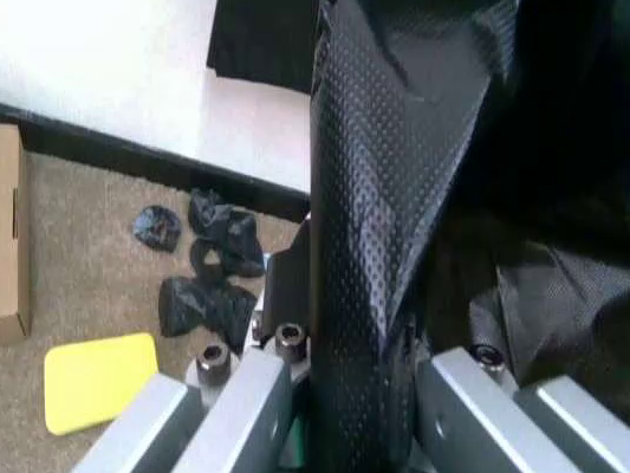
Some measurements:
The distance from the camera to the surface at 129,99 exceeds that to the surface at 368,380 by 0.378 m.
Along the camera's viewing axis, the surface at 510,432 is 0.066 m out.
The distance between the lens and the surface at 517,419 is 0.069 m.
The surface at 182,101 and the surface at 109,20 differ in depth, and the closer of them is the surface at 109,20.
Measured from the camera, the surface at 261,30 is 0.358 m away.
